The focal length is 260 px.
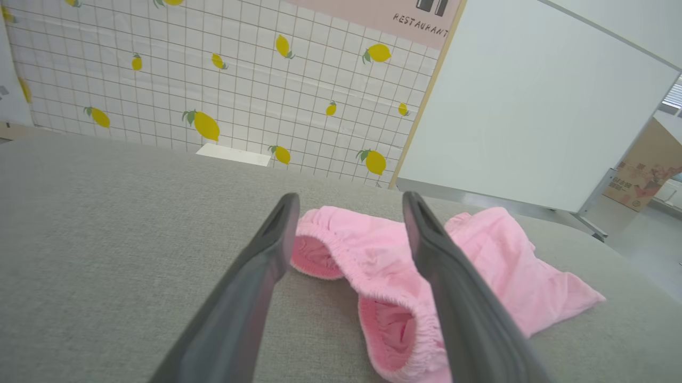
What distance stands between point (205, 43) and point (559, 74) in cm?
125.3

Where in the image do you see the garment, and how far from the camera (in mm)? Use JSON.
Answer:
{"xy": [373, 255], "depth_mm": 221}

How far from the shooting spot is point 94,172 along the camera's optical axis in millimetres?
297

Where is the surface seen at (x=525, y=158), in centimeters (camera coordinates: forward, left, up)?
(115.2, -83.2, 9.8)

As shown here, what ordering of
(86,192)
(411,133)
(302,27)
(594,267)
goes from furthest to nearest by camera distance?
(411,133)
(302,27)
(594,267)
(86,192)

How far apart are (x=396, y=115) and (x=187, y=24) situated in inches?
26.44

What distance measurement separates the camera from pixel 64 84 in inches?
29.99

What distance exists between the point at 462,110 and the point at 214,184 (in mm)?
982

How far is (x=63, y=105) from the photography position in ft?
2.608

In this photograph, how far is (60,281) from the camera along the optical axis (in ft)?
0.587

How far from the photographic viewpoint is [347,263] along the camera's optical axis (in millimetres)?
199

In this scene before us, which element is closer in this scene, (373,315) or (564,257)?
(373,315)

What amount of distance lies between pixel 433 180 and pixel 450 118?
0.287m

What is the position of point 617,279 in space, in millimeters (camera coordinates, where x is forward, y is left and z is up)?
(378, -428, -155)

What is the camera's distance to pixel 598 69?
3.164 feet

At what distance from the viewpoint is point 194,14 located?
27.35 inches

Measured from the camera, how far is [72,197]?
0.253 m

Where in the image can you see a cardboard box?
[644, 170]

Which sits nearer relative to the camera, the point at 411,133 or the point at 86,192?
the point at 86,192
